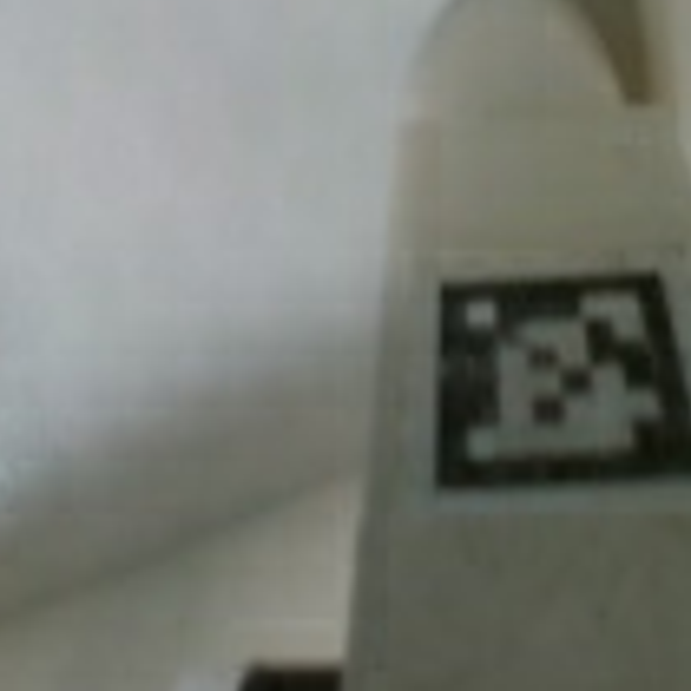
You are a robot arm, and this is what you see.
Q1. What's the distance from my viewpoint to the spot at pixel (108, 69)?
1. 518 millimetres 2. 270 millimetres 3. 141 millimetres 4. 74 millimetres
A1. 3. 141 millimetres

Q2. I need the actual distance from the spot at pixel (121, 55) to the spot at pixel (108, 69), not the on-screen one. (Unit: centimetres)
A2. 0.2 centimetres

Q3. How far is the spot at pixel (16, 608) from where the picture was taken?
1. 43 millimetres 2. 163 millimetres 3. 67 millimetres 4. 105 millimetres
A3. 2. 163 millimetres

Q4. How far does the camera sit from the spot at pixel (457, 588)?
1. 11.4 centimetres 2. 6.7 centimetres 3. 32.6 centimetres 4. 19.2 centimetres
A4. 2. 6.7 centimetres

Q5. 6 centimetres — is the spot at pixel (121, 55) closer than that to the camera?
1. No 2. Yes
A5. 1. No

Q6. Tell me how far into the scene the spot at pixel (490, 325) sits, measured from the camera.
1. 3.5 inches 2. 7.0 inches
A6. 1. 3.5 inches

